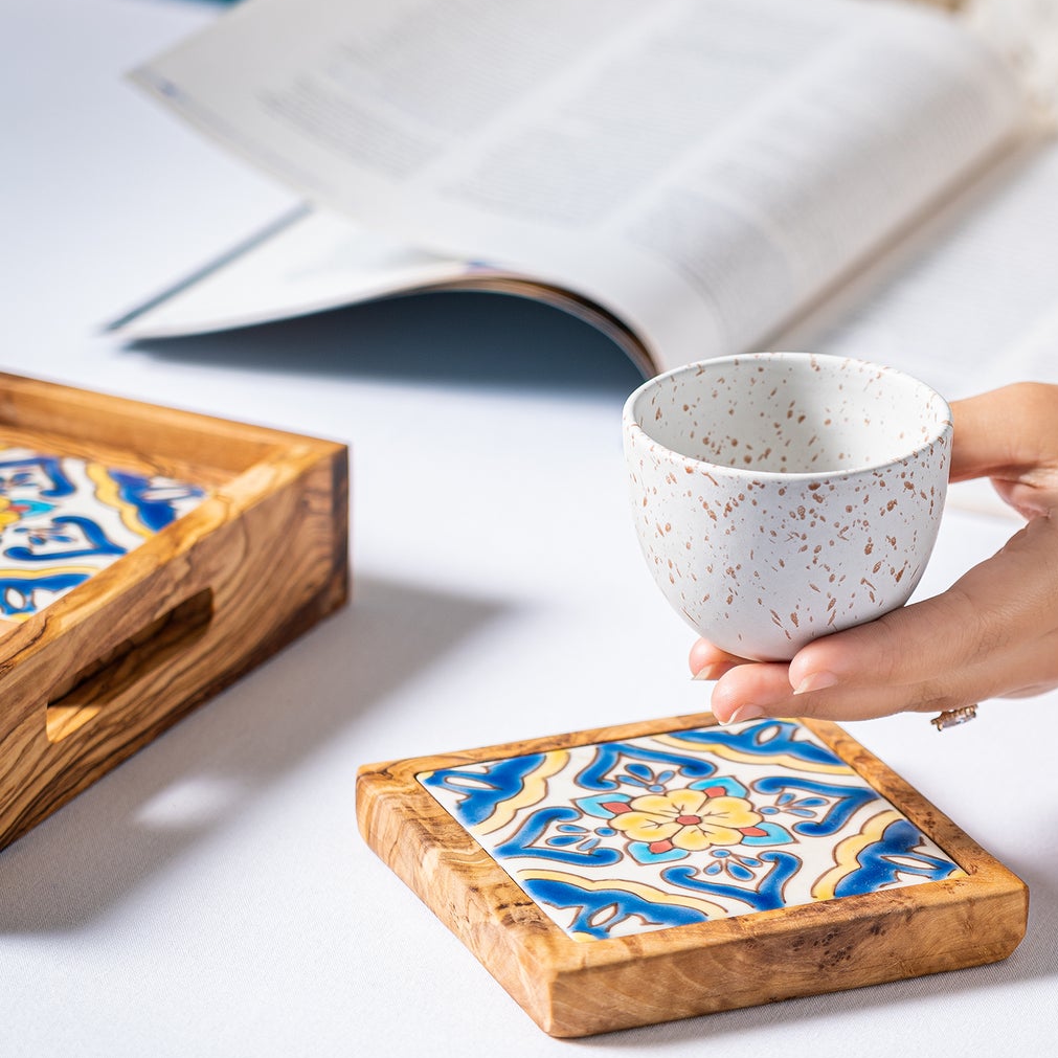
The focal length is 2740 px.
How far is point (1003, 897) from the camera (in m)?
0.582
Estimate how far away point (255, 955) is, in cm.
58.2
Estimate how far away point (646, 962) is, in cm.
55.5
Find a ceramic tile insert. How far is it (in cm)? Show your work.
Position in the image: (687, 829)
Edge pixels: (419, 779), (959, 870)
Size in pixels = √((959 - 419)² + (870 - 779)²) = 548 px
True size ≈ 12.0 cm
Depth = focal length · true size / size in pixels = 2740 · 12.0 / 548 = 60.0 cm
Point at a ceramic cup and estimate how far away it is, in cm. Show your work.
Position in the image: (785, 494)
Edge pixels: (634, 513), (948, 470)
Size in pixels = √((948 - 634)² + (513 - 470)²) = 317 px
True size ≈ 6.7 cm
Depth = focal length · true size / size in pixels = 2740 · 6.7 / 317 = 57.9 cm
